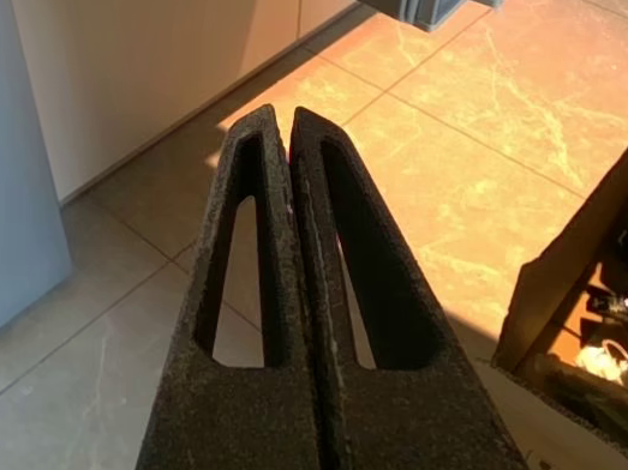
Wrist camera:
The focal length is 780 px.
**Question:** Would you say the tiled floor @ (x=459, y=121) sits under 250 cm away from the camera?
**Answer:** yep

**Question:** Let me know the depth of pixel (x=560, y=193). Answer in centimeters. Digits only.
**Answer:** 138.8

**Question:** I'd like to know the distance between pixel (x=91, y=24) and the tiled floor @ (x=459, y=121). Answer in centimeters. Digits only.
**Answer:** 74.9

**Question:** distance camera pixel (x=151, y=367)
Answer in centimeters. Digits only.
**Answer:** 112.0

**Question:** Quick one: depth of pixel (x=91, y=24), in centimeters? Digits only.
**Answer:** 102.1

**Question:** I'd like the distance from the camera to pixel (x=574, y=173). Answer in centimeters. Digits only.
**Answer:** 141.9

